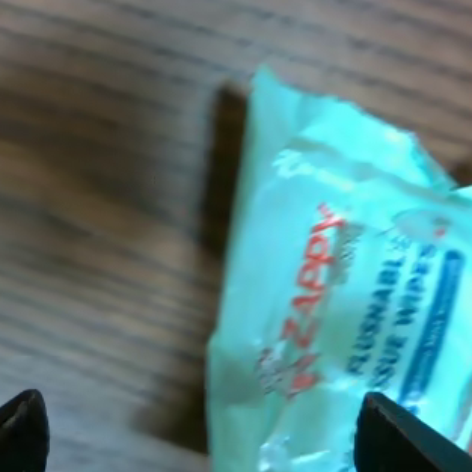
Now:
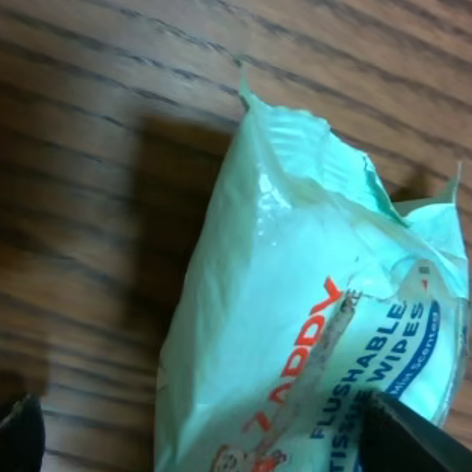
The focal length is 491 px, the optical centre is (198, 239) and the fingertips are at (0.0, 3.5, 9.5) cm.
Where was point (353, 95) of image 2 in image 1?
[431, 94]
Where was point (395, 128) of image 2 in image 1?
out of view
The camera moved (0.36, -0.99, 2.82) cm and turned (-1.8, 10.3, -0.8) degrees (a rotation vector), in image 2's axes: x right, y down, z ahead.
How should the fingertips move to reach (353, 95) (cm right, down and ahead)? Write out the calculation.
Match in image 1: (431, 94)
Lens distortion: small
Corrected for the turn = (431, 94) rotated by (1.8, -10.3, 0.8) degrees = (334, 90)
Shift in x = 334 - 353 = -19 px
Pixels from centre = 334 - 198 = 136 px
Depth = (focal length * move right - pixels from centre * move ahead) / shift = (491 * 0.36 - 136 * 2.82) / (-19) = (176.76 - 383.52) / (-19) = -206.76 / (-19) = 10.9 cm
Right of the camera = (x - centre x) * depth / focal length = (353 - 198) * 10.9 / 491 = 3.4 cm
Down from the camera = (y - centre y) * depth / focal length = (95 - 239) * 10.9 / 491 = -3.2 cm
Offset = (right, down, depth) - fingertips = (3.4, -3.2, 10.9) - (0.0, 3.5, 9.5) = (3.4, -6.7, 1.4) cm
Would closing now pinch that exact spot? no
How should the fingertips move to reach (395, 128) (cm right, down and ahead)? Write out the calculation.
Match in image 1: out of view, so can't triangulate
Depth by eye ~ 11.9 cm
Right of the camera = (x - centre x) * depth / focal length = (395 - 198) * 11.9 / 491 = 4.8 cm
Down from the camera = (y - centre y) * depth / focal length = (128 - 239) * 11.9 / 491 = -2.7 cm
Offset = (right, down, depth) - fingertips = (4.8, -2.7, 11.9) - (0.0, 3.5, 9.5) = (4.8, -6.2, 2.4) cm
Would closing now pinch that exact spot? no
